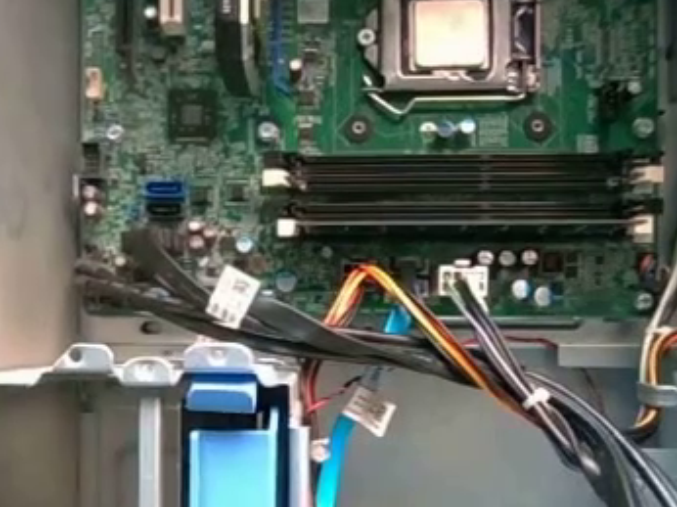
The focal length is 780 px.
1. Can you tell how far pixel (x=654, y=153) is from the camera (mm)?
Close to 333 mm.
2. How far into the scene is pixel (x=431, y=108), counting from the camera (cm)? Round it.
Depth: 34 cm.
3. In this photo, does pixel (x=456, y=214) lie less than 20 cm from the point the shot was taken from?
No
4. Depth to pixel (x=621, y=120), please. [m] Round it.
About 0.34 m.
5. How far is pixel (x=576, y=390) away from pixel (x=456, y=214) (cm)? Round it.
About 9 cm, straight-line.
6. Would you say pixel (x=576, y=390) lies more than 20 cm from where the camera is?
Yes
